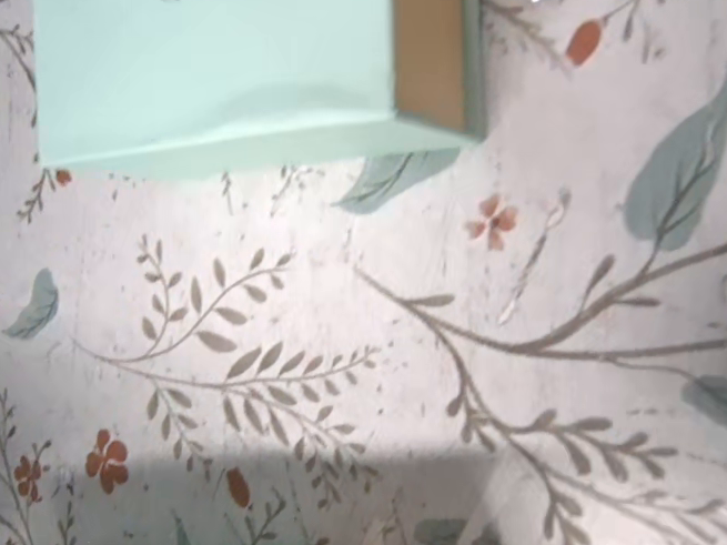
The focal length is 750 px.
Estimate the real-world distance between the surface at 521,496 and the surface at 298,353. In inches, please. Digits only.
2.5

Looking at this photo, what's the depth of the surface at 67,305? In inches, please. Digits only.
9.1

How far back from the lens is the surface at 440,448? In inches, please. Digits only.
6.4

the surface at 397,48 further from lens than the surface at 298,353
Nope

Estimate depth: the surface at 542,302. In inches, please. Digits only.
5.8

